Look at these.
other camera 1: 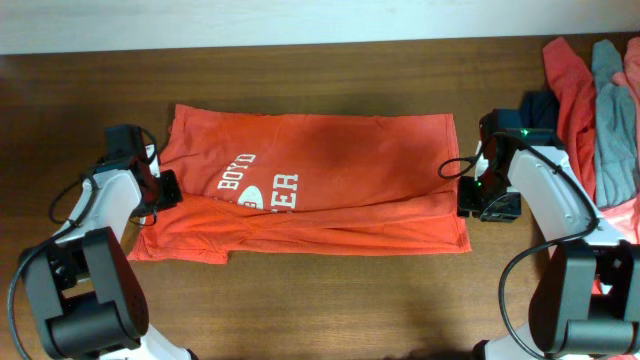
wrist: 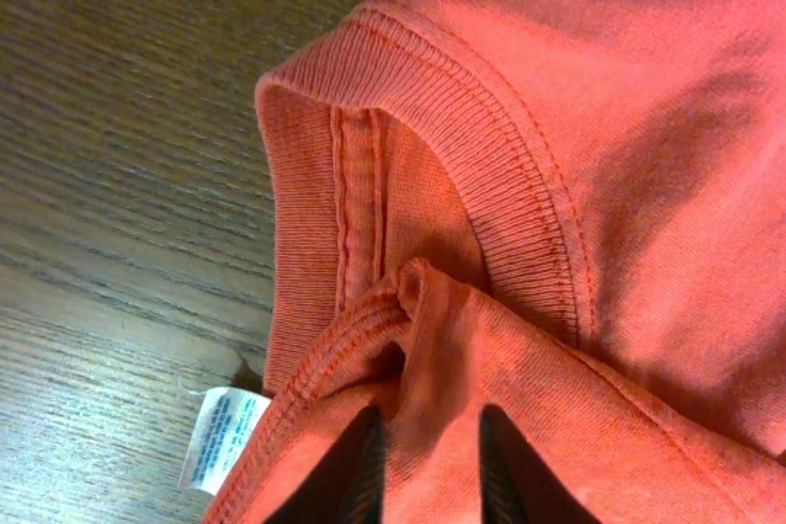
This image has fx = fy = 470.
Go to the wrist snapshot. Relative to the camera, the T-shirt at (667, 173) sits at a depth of 10.7 cm.
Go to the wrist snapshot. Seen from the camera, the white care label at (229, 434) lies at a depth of 12.2 cm.
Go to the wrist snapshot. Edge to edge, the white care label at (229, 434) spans 1.4 cm.
